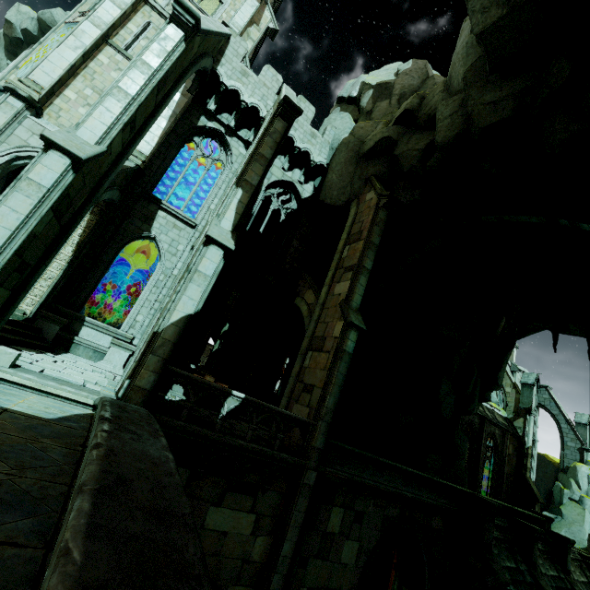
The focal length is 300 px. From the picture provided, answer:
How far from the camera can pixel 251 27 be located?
1878cm

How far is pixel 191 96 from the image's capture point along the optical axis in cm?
1489

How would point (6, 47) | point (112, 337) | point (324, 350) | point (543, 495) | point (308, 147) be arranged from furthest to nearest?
point (543, 495) > point (6, 47) > point (308, 147) > point (112, 337) > point (324, 350)

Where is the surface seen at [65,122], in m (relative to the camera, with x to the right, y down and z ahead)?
(-9.71, -7.32, 12.50)

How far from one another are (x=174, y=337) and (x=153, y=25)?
16815mm

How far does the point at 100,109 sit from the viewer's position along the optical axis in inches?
317

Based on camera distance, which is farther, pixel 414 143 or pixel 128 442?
pixel 414 143

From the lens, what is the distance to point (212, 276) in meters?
8.72

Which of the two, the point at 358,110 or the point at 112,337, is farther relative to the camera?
the point at 358,110

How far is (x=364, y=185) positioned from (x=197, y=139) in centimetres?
915

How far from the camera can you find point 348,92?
2262 centimetres

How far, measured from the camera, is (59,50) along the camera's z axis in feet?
40.2

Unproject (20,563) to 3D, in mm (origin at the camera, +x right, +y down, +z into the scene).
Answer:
(-1520, 1489, 1635)

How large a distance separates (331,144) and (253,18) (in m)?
9.77

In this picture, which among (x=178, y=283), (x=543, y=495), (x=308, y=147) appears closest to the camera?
(x=178, y=283)

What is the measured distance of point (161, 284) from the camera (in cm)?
1364

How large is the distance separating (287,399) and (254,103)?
15.1 meters

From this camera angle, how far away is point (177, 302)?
26.7 ft

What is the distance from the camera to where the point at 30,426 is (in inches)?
129

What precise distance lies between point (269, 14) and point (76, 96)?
571 inches

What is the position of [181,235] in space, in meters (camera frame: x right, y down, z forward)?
(-5.54, -2.89, 14.35)

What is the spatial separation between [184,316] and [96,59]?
1382 cm

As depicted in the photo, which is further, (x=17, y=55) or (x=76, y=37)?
(x=17, y=55)
